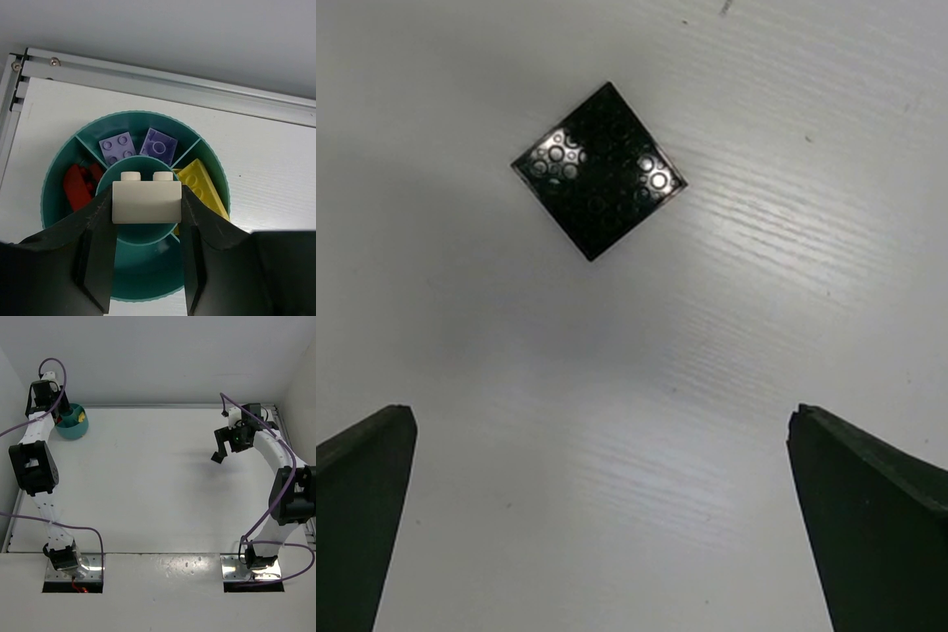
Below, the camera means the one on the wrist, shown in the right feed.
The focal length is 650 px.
If the jaws kept going straight ahead, would they pass within 8.8 mm of the flat black lego @ (x=600, y=171)?
=> no
